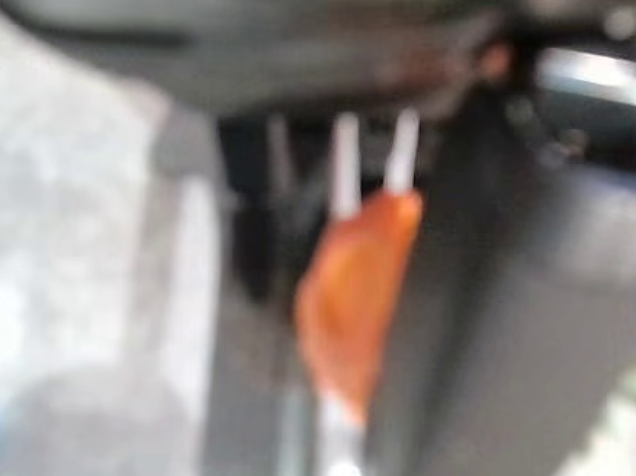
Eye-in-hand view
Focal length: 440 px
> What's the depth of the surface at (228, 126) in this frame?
~0.103 m
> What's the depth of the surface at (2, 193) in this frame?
~0.150 m
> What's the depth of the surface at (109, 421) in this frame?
~0.157 m
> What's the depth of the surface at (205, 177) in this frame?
~0.186 m
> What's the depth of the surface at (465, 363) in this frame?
~0.061 m
